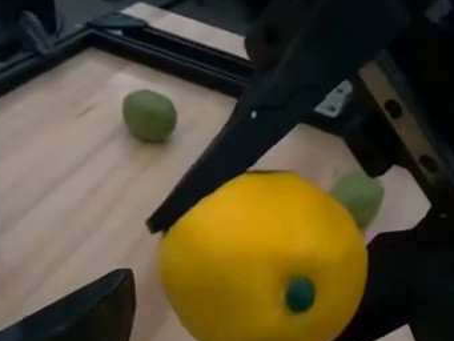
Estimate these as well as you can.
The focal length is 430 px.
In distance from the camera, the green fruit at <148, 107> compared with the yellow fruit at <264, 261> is farther.
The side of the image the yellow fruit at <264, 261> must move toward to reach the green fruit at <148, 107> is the left.
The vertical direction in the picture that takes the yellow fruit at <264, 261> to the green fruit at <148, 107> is up.
